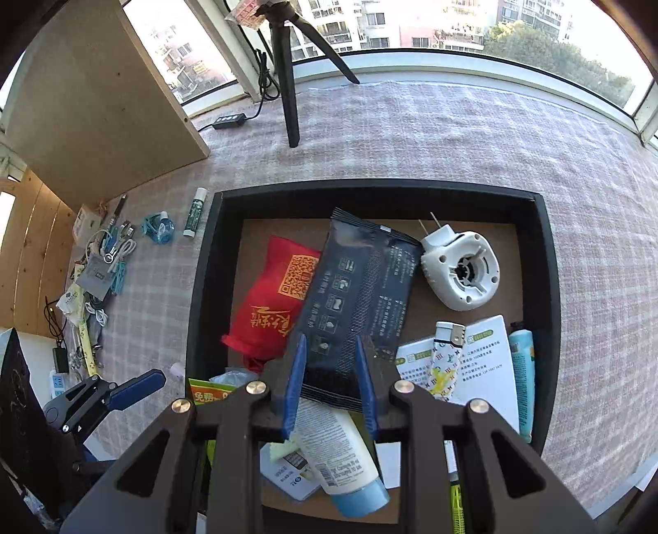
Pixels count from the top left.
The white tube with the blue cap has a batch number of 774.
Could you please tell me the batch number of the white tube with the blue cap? The batch number of the white tube is 774.
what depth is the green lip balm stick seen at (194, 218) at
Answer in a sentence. It's about 288 mm away.
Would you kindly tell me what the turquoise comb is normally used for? A comb is normally used for tidying or detangling hair.
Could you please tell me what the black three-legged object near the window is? It appears to be a small tripod stand.
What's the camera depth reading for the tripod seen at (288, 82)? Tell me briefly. About 222 mm from the camera.
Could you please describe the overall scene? A black-rimmed tray holding assorted packets, a tube and other small items sits on a checked cloth beside curved windows, with buildings and trees outside. Dark gripper arms with blue-edged tips reach in from the bottom, and a cluster of cables and small objects lies to the left.
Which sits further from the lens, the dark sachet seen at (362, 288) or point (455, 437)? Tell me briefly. The dark sachet seen at (362, 288), I'd say.
